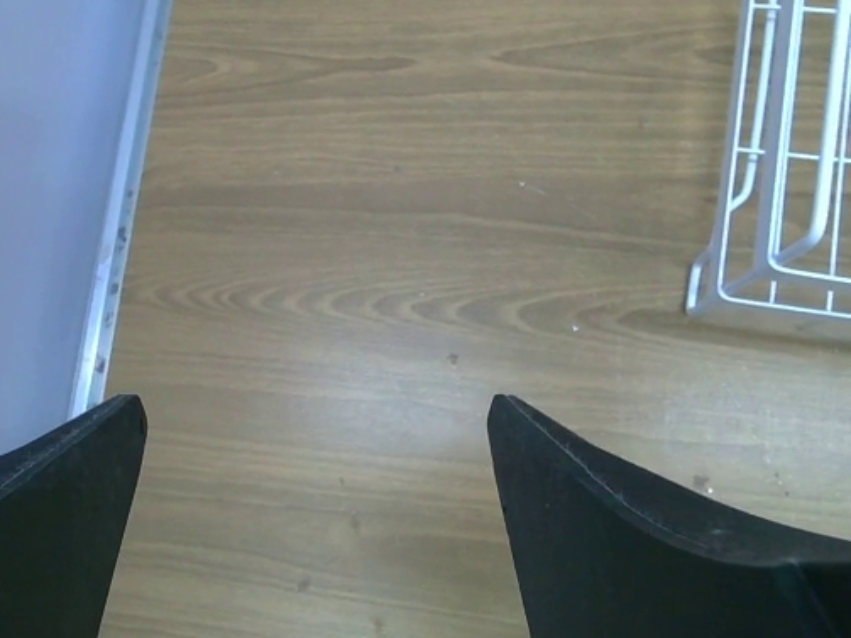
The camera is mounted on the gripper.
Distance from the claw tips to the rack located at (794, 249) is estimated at 21.7 cm.
